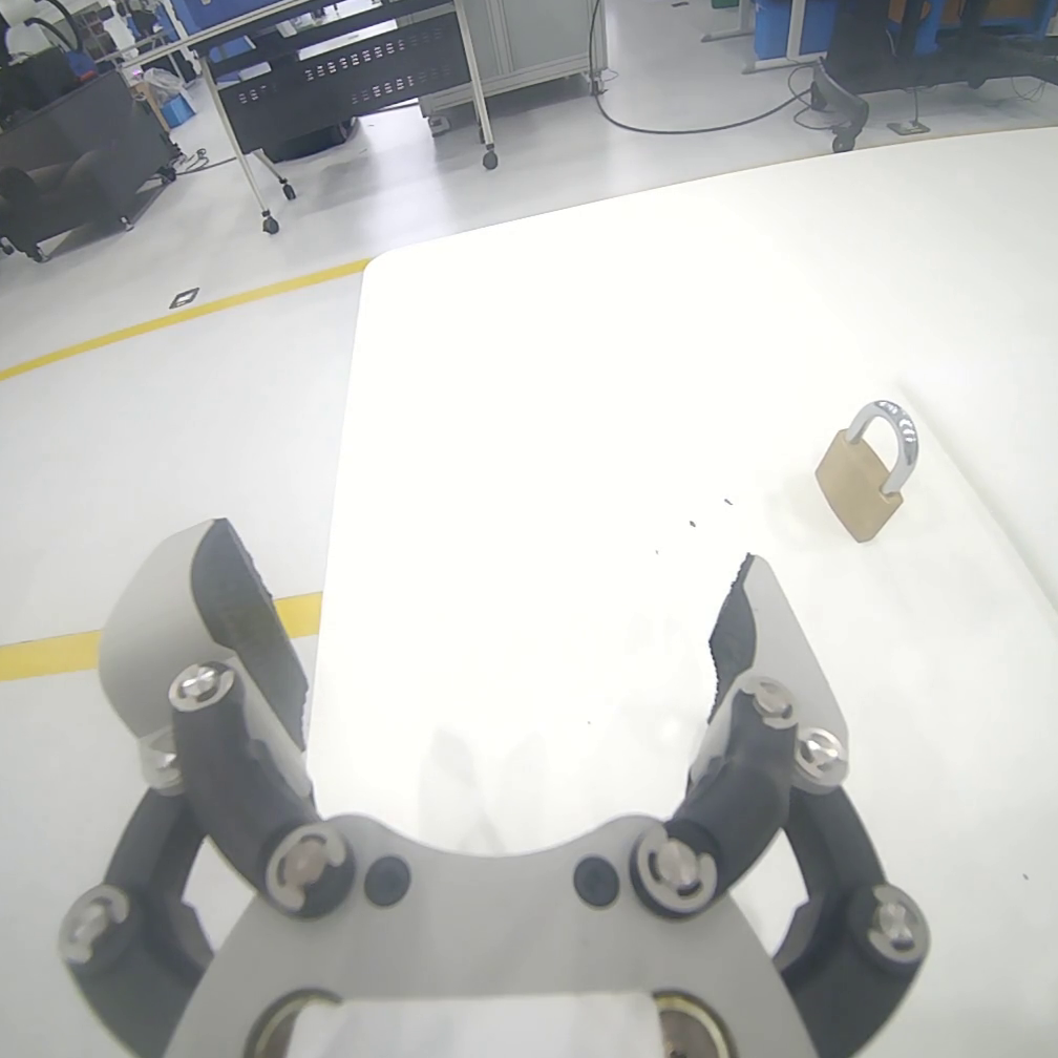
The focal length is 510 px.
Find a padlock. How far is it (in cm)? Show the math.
Position in the image: (859, 485)
Edges: (834, 438), (899, 490)
Apparent span = sqrt((899 - 834)**2 + (490 - 438)**2) = 83 px
True span ~ 3.9 cm
Depth = focal length * true span / apparent span = 510 * 3.9 / 83 = 24.0 cm
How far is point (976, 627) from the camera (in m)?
0.208
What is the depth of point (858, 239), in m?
0.358
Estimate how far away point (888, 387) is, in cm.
28.3
